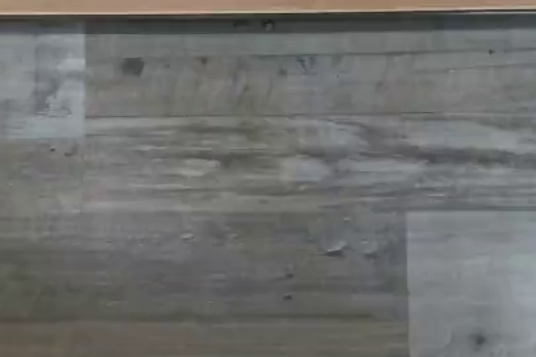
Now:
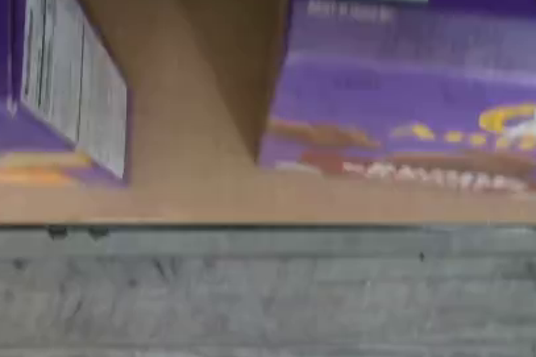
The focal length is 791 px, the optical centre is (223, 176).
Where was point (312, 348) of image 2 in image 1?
[411, 116]
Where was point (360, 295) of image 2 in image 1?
[445, 79]
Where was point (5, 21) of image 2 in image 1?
out of view
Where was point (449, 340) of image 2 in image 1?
[509, 109]
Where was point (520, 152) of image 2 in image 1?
out of view
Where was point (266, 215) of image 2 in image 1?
[386, 4]
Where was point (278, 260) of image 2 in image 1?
[386, 55]
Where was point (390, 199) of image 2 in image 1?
out of view
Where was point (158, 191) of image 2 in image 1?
out of view
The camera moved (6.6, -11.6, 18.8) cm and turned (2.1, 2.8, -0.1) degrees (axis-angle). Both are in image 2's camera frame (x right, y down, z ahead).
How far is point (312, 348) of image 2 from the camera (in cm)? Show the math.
Match in image 1: (411, 116)
Lens distortion: small
Without the rotation = (411, 116) rotated by (-2.1, -2.8, 0.1) degrees = (370, 146)
Shift in y = 146 − 348 = -202 px
Pixels from centre = 146 − 176 = -30 px
Depth = (focal length × move down − pixels from centre × move ahead) ÷ shift = (791 × (-11.6) − (-30) × 18.8) ÷ (-202) = (-9175.6 − (-564)) ÷ (-202) = -8611.6 ÷ (-202) = 42.6 cm
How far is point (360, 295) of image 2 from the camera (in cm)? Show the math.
Match in image 1: (445, 79)
Lens distortion: small
Without the rotation = (445, 79) rotated by (-2.1, -2.8, 0.1) degrees = (403, 110)
Shift in y = 110 − 295 = -185 px
Pixels from centre = 110 − 176 = -66 px
Depth = (focal length × move down − pixels from centre × move ahead) ÷ shift = (791 × (-11.6) − (-66) × 18.8) ÷ (-185) = (-9175.6 − (-1240.8)) ÷ (-185) = -7934.8 ÷ (-185) = 42.9 cm
